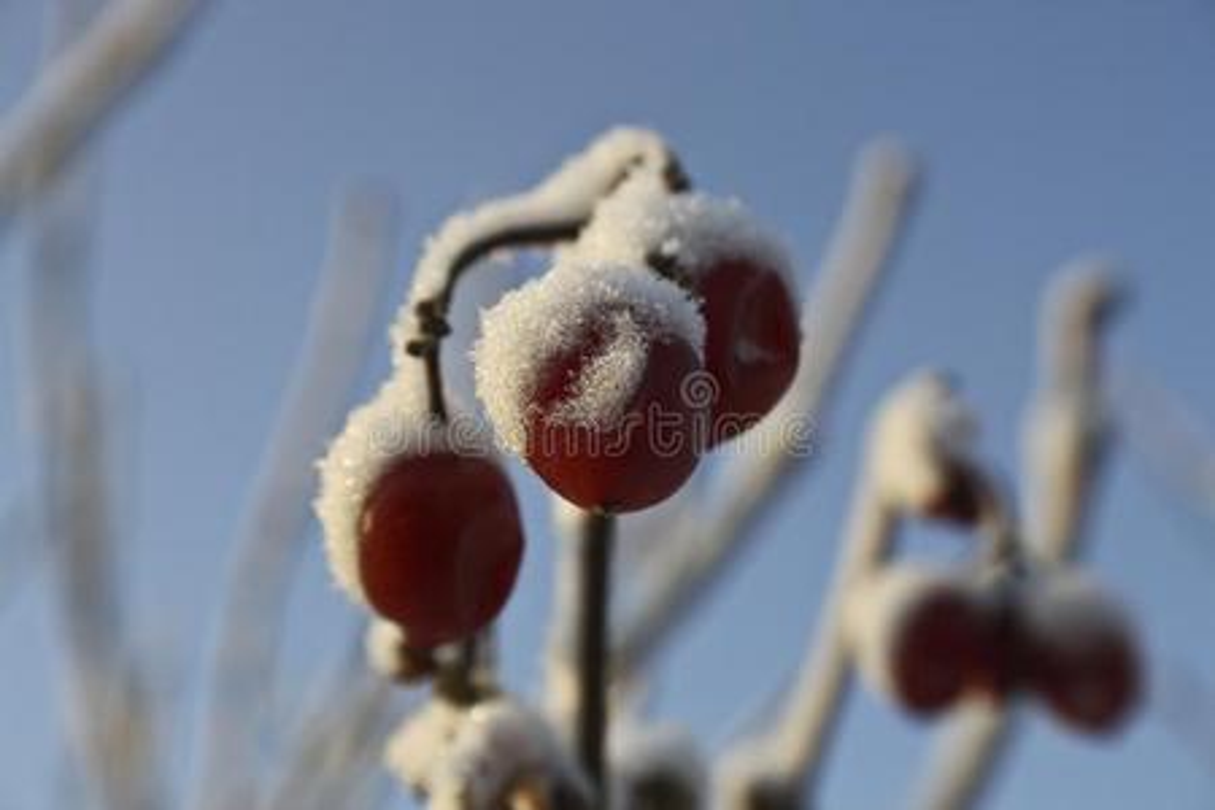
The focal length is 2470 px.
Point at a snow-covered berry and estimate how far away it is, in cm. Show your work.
Pixel: (419, 517)
Edge pixels: (379, 392), (460, 638)
Apparent span = √((460 − 379)² + (638 − 392)²) = 259 px
Physical span ≈ 1.3 cm
Depth = focal length × physical span ÷ apparent span = 2470 × 1.3 ÷ 259 = 12.4 cm
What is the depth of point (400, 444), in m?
0.12
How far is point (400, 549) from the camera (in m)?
0.12
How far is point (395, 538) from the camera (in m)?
0.12
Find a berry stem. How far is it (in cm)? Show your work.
Pixel: (519, 230)
Edge pixels: (395, 333), (652, 133)
Apparent span = √((652 − 395)² + (333 − 133)²) = 326 px
Physical span ≈ 1.7 cm
Depth = focal length × physical span ÷ apparent span = 2470 × 1.7 ÷ 326 = 12.9 cm
